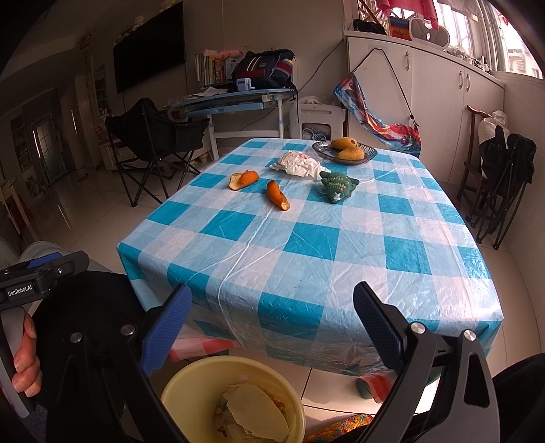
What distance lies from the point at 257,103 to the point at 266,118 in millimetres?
453

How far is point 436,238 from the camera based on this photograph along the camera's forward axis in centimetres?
20.9

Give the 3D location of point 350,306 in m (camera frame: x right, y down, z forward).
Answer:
(0.065, 0.065, 0.158)

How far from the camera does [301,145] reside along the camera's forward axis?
51.8 centimetres

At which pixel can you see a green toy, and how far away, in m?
(339,186), 0.286 m

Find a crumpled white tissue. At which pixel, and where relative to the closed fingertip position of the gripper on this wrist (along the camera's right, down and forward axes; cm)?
(298, 164), offset (4.5, -14.8, 22.5)

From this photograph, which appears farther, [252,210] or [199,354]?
[199,354]

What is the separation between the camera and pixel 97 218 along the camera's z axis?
1209 millimetres

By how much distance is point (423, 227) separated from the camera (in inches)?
9.02

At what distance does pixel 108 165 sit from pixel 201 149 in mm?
1681

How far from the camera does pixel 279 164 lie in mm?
370

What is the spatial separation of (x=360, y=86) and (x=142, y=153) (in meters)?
1.331

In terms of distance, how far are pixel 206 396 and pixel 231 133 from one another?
5.247 feet

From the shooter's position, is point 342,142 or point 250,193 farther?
point 342,142

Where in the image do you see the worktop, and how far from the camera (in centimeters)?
(307,239), 23.3 centimeters

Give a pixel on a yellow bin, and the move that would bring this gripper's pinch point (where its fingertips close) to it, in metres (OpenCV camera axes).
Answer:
(191, 382), offset (-0.138, 0.222, 0.134)

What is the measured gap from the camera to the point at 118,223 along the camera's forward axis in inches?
43.43

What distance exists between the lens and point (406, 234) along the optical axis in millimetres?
223

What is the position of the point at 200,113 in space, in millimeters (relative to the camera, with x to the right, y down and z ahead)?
(-483, -773, 1204)

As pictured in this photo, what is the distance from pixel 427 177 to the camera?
35.3 cm

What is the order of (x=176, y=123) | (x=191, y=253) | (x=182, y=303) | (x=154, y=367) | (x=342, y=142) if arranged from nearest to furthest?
(x=154, y=367) → (x=182, y=303) → (x=191, y=253) → (x=342, y=142) → (x=176, y=123)
